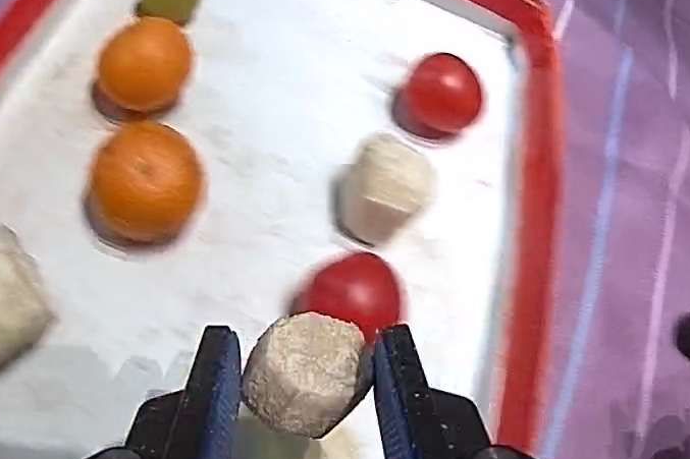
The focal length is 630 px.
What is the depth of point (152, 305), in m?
0.187
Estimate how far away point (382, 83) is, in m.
0.258
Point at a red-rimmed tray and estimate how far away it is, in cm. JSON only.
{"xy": [535, 149], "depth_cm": 24.3}
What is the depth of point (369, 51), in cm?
26.7
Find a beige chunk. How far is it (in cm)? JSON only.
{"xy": [303, 376], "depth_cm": 11.6}
